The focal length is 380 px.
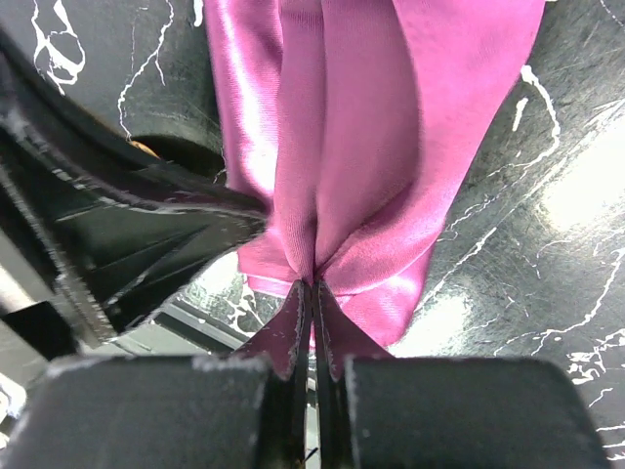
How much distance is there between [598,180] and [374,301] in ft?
0.323

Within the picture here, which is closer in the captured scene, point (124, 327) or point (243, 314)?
point (124, 327)

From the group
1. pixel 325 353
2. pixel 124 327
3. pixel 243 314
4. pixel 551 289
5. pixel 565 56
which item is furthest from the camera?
pixel 243 314

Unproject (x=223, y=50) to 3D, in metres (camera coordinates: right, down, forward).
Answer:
(-0.035, -0.071, 0.143)

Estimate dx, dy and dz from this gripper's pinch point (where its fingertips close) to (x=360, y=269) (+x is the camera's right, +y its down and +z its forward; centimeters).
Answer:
(2.0, -0.7, 0.7)

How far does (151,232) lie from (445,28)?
11.5 centimetres

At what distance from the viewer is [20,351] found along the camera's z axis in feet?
0.332

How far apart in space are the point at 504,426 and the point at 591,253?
15.1 centimetres

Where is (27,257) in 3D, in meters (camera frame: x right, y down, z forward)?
(-0.066, 0.004, 0.086)

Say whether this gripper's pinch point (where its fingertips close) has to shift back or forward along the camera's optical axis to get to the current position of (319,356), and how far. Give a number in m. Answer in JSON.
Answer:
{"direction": "back", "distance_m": 0.071}

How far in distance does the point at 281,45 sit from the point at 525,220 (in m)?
0.115

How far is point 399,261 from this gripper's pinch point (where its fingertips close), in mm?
38

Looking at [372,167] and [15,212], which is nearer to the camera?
[15,212]

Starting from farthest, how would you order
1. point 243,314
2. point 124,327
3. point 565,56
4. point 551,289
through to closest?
point 243,314 → point 551,289 → point 124,327 → point 565,56

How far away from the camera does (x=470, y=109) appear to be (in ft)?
0.411

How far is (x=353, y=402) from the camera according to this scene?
0.033m

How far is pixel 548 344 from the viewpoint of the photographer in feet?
0.598

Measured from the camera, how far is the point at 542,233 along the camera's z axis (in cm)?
15.0

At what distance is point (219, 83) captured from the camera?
0.498ft

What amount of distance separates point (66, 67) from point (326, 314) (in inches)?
6.71

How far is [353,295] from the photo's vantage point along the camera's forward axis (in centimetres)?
17.1

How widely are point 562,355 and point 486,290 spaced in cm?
5.3

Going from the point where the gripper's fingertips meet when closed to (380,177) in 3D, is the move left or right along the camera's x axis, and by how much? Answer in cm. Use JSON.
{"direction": "right", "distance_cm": 2.6}

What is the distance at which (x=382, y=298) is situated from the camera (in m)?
0.179

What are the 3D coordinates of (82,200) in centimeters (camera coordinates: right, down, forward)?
(-6.1, -1.0, 9.9)

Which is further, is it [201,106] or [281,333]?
[201,106]

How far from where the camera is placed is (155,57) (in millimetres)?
158
